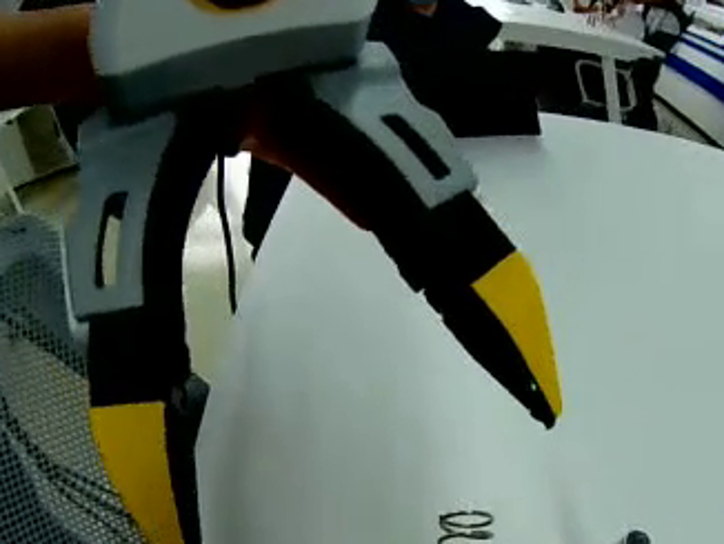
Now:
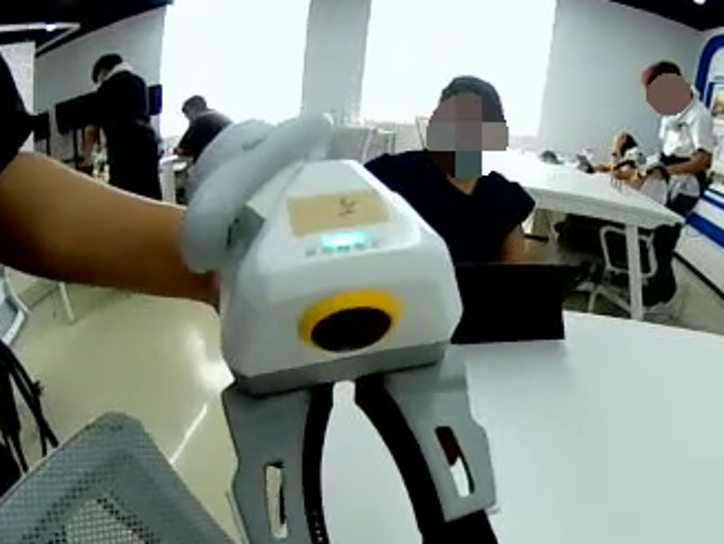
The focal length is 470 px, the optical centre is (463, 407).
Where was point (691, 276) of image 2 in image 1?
[674, 118]
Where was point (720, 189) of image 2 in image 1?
[702, 34]
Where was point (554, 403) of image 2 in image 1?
[532, 187]
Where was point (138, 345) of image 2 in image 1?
hidden
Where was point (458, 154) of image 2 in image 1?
out of view
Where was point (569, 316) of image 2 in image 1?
[545, 116]
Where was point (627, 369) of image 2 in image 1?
[612, 162]
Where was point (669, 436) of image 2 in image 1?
[664, 224]
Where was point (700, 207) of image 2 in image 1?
[681, 49]
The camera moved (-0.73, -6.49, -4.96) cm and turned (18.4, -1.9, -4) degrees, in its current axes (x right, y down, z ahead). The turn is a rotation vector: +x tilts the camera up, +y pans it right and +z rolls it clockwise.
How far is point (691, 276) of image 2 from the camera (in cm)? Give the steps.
Same point in image 1: (674, 118)
Lens distortion: too large to triangulate
Depth by eye ≈ 382.6 cm
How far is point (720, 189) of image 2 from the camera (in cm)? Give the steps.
Same point in image 1: (702, 34)
Lens distortion: too large to triangulate
Depth by eye ≈ 328.9 cm
